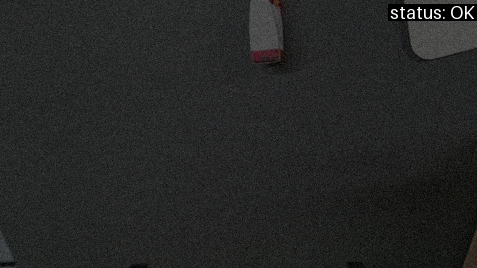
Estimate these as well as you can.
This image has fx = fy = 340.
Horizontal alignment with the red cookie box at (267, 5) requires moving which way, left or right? Right
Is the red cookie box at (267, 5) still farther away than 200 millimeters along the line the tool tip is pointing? Yes
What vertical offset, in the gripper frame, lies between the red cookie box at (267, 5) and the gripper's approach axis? Up by 218 millimeters
